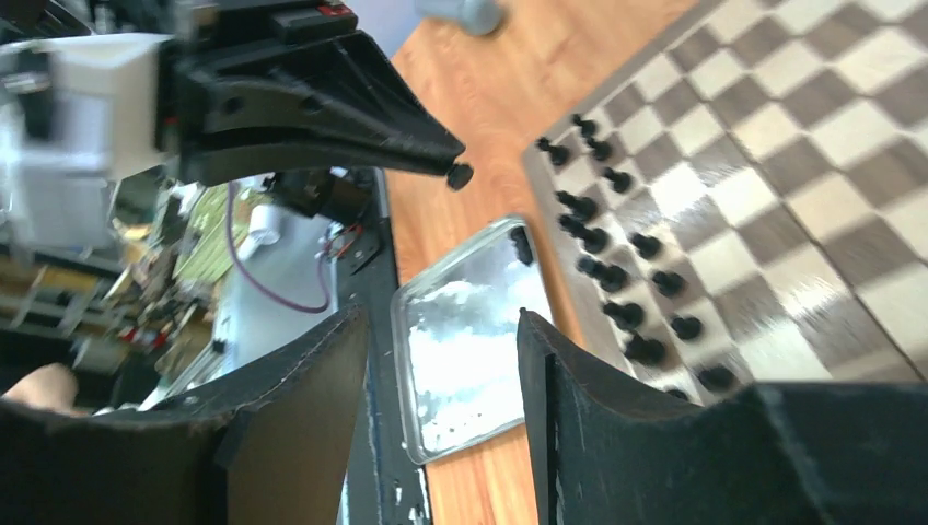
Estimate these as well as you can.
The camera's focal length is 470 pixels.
Input: Is the board at (x=788, y=165) right of the gripper or left of it? Tell me briefly.
Output: Right, as far as I can tell.
